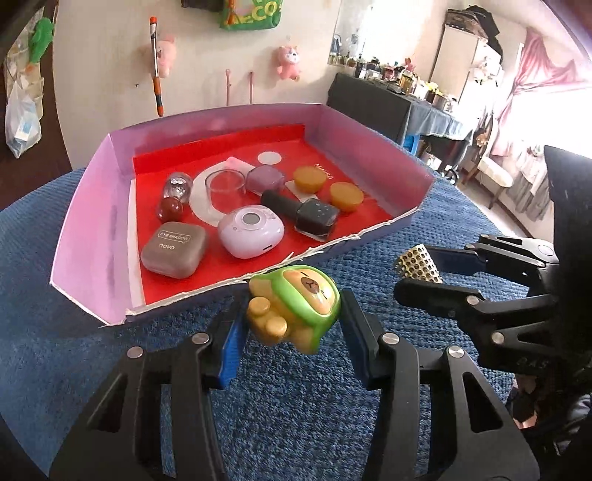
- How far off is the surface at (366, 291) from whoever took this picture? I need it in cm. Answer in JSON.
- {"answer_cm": 17.7}
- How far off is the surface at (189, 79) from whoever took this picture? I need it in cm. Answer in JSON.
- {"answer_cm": 94.2}
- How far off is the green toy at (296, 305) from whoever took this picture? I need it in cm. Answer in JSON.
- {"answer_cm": 9.5}
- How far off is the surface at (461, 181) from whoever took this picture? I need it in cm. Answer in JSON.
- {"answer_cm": 216.9}
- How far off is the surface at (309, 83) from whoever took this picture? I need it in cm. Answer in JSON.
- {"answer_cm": 130.1}
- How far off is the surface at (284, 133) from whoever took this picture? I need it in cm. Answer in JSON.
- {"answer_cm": 32.1}
